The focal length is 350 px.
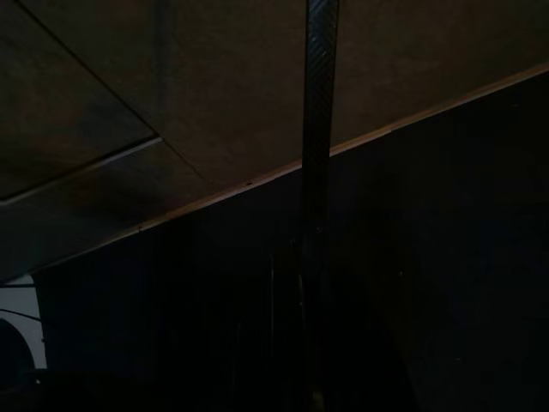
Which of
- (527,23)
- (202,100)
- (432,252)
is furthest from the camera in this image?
(432,252)

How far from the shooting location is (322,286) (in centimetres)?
8.1

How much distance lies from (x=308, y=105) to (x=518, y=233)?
732 mm

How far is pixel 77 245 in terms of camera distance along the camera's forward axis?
2.143ft

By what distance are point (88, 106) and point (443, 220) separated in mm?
620

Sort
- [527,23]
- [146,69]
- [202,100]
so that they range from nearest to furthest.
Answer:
[146,69]
[202,100]
[527,23]

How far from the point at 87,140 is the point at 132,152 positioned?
5.8 centimetres

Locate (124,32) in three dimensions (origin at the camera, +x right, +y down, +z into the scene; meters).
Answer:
(-0.116, -0.133, 0.271)

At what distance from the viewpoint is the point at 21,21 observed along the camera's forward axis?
0.237 m

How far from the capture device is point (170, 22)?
0.911 feet

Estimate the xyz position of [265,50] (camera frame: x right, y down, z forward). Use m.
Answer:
(-0.007, -0.150, 0.345)

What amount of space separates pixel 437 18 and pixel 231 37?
25.0cm

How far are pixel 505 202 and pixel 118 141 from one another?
0.681 metres

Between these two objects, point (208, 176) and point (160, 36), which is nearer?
point (160, 36)

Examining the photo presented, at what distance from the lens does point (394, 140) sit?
0.711m

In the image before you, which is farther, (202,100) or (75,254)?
(75,254)

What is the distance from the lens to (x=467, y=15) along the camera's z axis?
0.413 meters

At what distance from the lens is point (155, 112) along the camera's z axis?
374 mm

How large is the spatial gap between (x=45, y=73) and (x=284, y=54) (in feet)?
0.712

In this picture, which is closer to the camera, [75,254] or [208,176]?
[208,176]

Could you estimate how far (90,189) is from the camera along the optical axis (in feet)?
1.548

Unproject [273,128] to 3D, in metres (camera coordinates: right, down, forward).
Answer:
(0.001, -0.104, 0.496)

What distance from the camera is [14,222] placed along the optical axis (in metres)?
0.481
